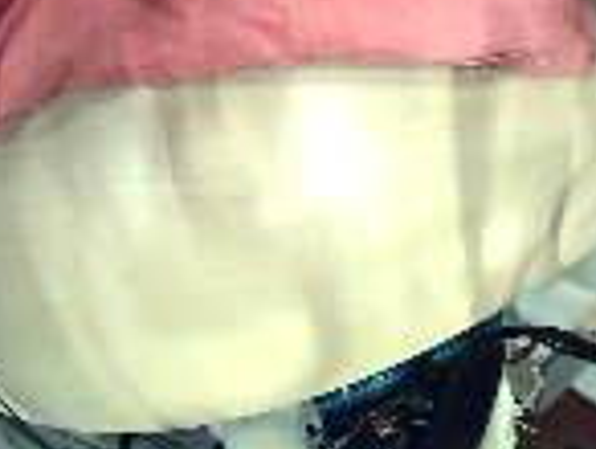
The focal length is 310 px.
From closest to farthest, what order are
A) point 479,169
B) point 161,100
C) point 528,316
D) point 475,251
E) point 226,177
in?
point 161,100 → point 226,177 → point 479,169 → point 475,251 → point 528,316

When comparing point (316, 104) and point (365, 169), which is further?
point (365, 169)

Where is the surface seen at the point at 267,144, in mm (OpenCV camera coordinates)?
(-23, -55, 225)

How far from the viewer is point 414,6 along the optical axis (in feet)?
0.592

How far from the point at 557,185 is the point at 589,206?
123 mm

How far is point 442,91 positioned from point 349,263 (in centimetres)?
17.3

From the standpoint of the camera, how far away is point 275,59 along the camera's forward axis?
7.35 inches

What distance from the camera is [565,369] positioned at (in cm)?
94.6

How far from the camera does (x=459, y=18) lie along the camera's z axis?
7.41 inches

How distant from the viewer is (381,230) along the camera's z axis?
0.272 meters

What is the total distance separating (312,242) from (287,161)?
7.0 centimetres

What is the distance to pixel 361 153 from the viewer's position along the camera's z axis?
23.9 cm

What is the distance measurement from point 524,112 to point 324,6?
24.1 centimetres

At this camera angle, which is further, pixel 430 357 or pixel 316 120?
pixel 430 357

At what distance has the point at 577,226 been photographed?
13.59 inches

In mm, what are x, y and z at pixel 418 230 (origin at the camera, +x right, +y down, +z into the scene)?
(109, 9, 279)

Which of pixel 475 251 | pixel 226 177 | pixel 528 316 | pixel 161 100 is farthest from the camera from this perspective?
pixel 528 316

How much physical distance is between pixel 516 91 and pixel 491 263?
205 millimetres

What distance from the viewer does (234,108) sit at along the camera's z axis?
21.2cm

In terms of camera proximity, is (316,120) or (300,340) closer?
(316,120)

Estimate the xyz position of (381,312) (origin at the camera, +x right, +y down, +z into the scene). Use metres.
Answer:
(0.077, 0.090, 0.310)

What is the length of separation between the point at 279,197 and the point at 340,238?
63 mm

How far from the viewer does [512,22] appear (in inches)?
7.67
